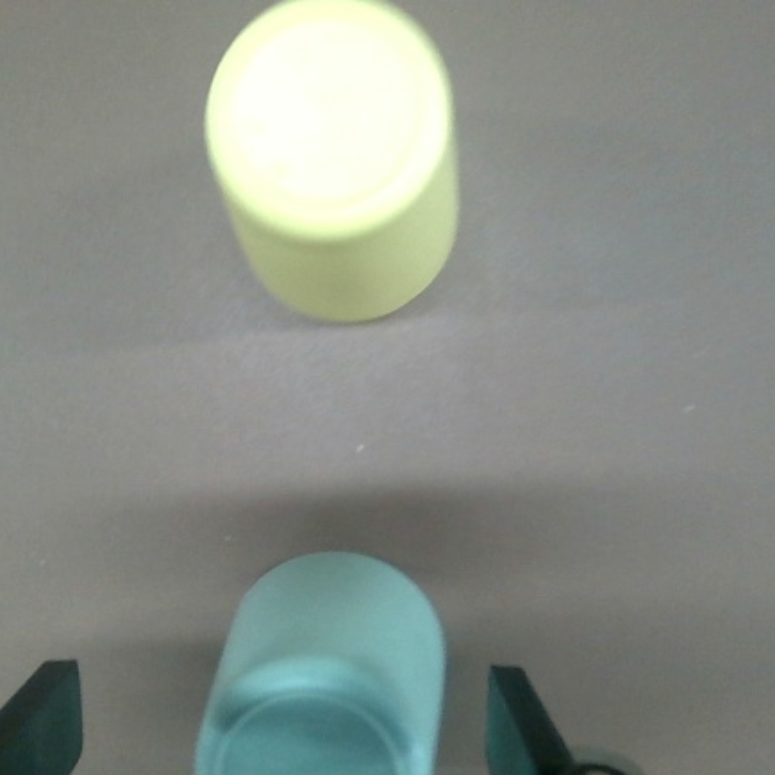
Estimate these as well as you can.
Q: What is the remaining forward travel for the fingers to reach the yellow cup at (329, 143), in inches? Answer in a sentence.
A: Depth-wise, along the approach, the yellow cup at (329, 143) lies in front of the fingers by 0.2 inches.
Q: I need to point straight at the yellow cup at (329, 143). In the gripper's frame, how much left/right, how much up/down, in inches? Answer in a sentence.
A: To center the yellow cup at (329, 143) on the tool axis, the gripper moves 0.4 inches to the right and 4.9 inches up.
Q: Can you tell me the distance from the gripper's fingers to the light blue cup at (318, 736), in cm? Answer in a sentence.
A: From the end effector fingertips to the light blue cup at (318, 736) it is 1.5 centimeters.
